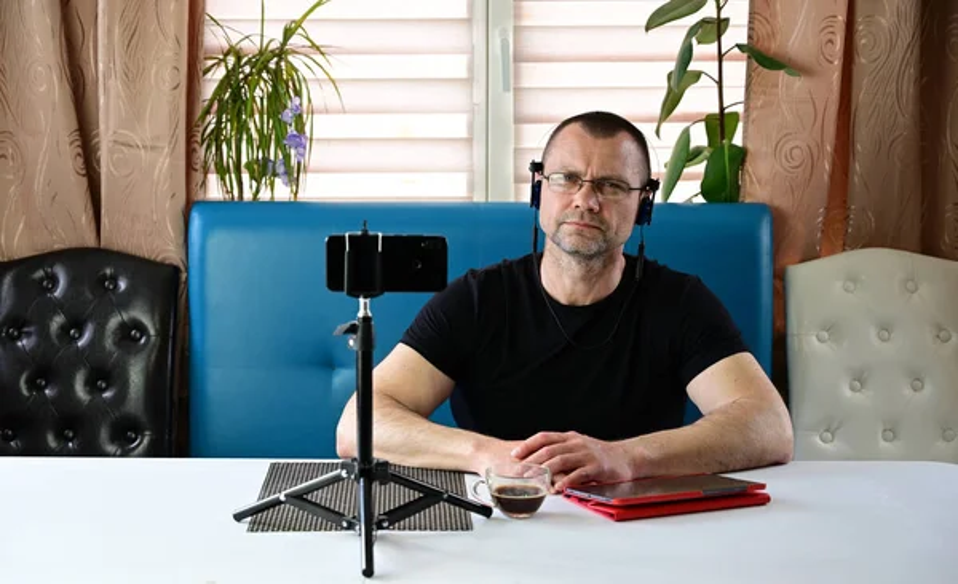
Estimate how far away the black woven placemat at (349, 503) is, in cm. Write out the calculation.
Edges: (258, 495), (466, 495)
Real size across the view ≈ 27.4 cm
Size in the image = 466 - 258 = 208 px
Focal length ≈ 1050 px
Depth = focal length × real size / size in the image = 1050 × 27.4 / 208 = 138.3 cm
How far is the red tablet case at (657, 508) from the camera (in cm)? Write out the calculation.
Edges: (572, 502), (770, 497)
Real size across the view ≈ 25.6 cm
Size in the image = √((770 - 572)² + (502 - 497)²) = 198 px
Depth = focal length × real size / size in the image = 1050 × 25.6 / 198 = 135.8 cm
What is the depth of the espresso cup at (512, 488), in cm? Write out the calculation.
Edges: (472, 486), (551, 486)
Real size across the view ≈ 10.0 cm
Size in the image = 551 - 472 = 79 px
Depth = focal length × real size / size in the image = 1050 × 10.0 / 79 = 132.9 cm
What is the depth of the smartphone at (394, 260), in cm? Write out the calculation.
Edges: (325, 264), (447, 264)
Real size across the view ≈ 14.4 cm
Size in the image = 447 - 325 = 122 px
Depth = focal length × real size / size in the image = 1050 × 14.4 / 122 = 123.9 cm
